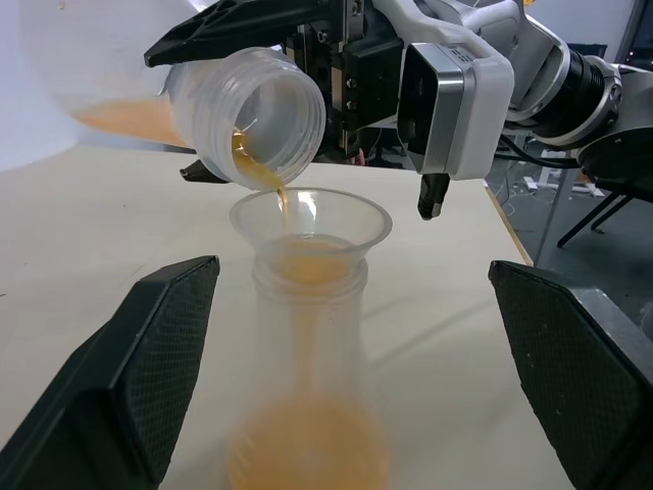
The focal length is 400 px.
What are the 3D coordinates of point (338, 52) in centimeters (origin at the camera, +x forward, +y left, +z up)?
(15.0, -0.5, 7.3)

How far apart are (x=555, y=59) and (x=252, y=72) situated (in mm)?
196

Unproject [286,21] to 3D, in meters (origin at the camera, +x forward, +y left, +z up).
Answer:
(0.137, 0.013, 0.078)

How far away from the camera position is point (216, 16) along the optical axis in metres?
0.13

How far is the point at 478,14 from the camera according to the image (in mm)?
200

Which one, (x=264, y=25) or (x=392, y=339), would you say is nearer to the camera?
(x=264, y=25)

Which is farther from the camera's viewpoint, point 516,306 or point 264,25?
point 264,25

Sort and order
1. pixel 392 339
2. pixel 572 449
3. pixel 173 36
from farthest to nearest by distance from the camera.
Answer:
pixel 392 339 > pixel 173 36 > pixel 572 449

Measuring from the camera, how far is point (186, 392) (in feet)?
0.26

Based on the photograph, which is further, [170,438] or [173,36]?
[173,36]

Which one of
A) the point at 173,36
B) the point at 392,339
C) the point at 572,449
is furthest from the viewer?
the point at 392,339

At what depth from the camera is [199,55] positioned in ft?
0.44

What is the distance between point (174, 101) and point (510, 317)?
13.9 cm

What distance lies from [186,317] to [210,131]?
85 mm

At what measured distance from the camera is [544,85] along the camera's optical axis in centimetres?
24.0

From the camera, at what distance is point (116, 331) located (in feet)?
0.21

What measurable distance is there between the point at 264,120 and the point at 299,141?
0.02 metres

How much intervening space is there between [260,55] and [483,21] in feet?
0.44

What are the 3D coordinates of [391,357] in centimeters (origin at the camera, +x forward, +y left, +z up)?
(29.5, -4.9, -8.2)

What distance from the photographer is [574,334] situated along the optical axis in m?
0.07

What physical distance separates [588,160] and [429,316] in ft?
0.55

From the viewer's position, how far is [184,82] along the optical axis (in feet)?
0.48

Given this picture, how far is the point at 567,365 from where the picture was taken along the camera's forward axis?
0.228 ft
